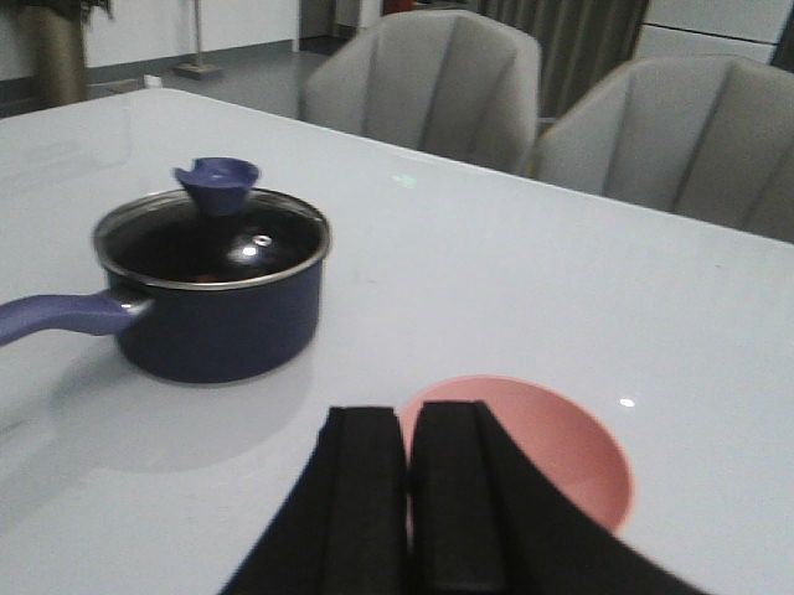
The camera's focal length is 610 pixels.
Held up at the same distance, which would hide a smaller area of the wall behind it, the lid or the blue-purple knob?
The blue-purple knob

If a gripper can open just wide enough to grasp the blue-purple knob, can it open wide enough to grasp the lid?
No

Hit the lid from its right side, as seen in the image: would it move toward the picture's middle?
No

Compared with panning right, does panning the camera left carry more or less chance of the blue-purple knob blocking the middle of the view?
More

